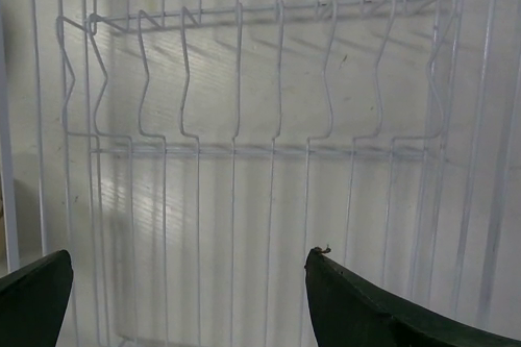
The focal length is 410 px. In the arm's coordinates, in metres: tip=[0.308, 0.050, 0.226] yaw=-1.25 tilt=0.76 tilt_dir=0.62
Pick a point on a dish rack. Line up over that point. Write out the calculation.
Dish rack: pixel (198, 150)
Going straight down, the gripper lands at: (265, 195)
Gap right in the picture ~ -0.058 m
Gap up in the picture ~ 0.038 m
Picture right, in the arm's axes = (cos(yaw), sin(yaw)) = (cos(-1.25), sin(-1.25)) = (0.315, -0.949)
Picture up, in the arm's axes = (-sin(yaw), cos(yaw)) = (0.949, 0.315)
Move = gap right * picture right + gap up * picture up = -0.058 * (0.315, -0.949) + 0.038 * (0.949, 0.315) = (0.018, 0.067) m
Goal = tip + move = (0.308, 0.050) + (0.018, 0.067) = (0.326, 0.117) m
Length of the move = sqrt(0.018**2 + 0.067**2) = 0.069 m
Already lined up (within 0.02 m)? 0.069 >= 0.02, so no
